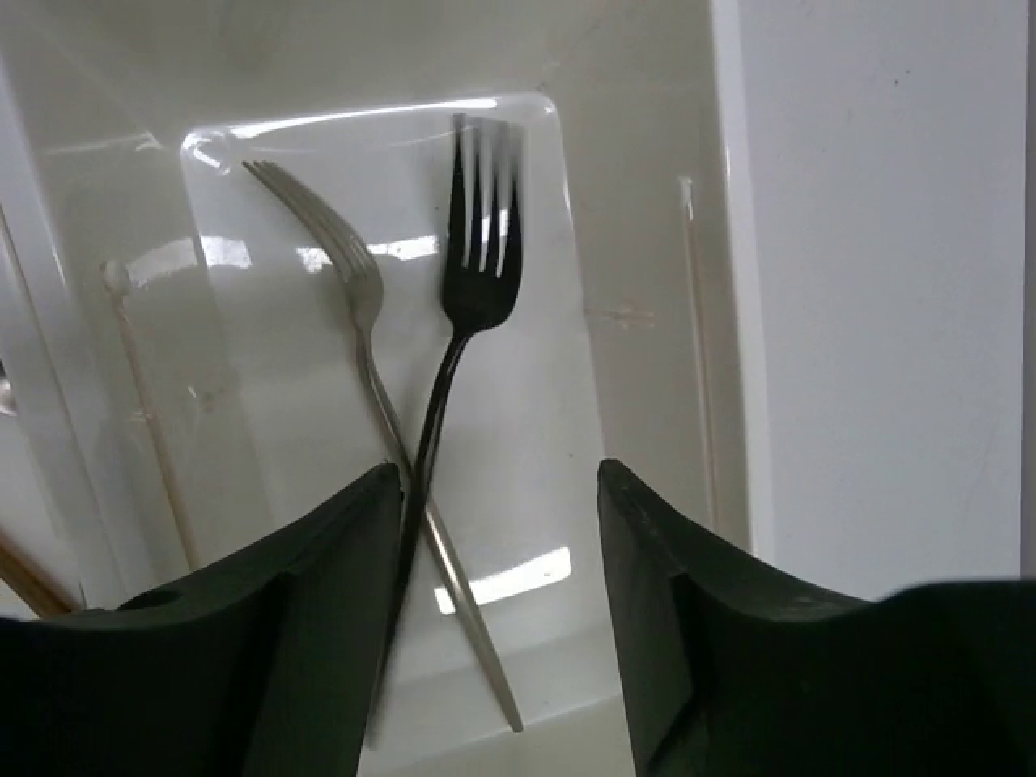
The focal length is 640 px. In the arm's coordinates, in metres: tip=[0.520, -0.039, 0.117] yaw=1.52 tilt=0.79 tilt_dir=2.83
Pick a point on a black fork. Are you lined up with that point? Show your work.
Black fork: pixel (483, 267)
Going straight down, the gripper lands at: (450, 423)
Error right in the image: about 0.011 m
Error up in the image: about 0.054 m
Image right, in the arm's axes = (cos(yaw), sin(yaw)) = (cos(1.52), sin(1.52)) = (0.051, 0.999)
Image up, in the arm's axes = (-sin(yaw), cos(yaw)) = (-0.999, 0.051)
Move = error right * image right + error up * image up = 0.011 * (0.051, 0.999) + 0.054 * (-0.999, 0.051) = (-0.053, 0.014) m
Target = tip + move = (0.520, -0.039) + (-0.053, 0.014) = (0.467, -0.025) m
Length of the move = sqrt((-0.053)^2 + 0.014^2) = 0.055 m
Lined up (within 0.02 m)? 0.055 >= 0.02, so no
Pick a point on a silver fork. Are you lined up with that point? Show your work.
Silver fork: pixel (332, 233)
Going straight down, the gripper lands at: (450, 423)
Error right in the image: about -0.037 m
Error up in the image: about 0.064 m
Image right, in the arm's axes = (cos(yaw), sin(yaw)) = (cos(1.52), sin(1.52)) = (0.051, 0.999)
Image up, in the arm's axes = (-sin(yaw), cos(yaw)) = (-0.999, 0.051)
Move = error right * image right + error up * image up = -0.037 * (0.051, 0.999) + 0.064 * (-0.999, 0.051) = (-0.066, -0.034) m
Target = tip + move = (0.520, -0.039) + (-0.066, -0.034) = (0.454, -0.073) m
Length of the move = sqrt((-0.066)^2 + (-0.034)^2) = 0.074 m
Lined up (within 0.02 m)? 0.074 >= 0.02, so no
